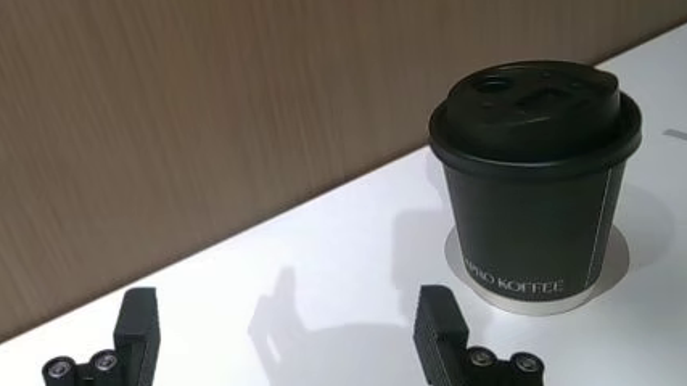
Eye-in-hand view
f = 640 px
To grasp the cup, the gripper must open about 71 millimeters.
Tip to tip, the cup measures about 113 millimeters.
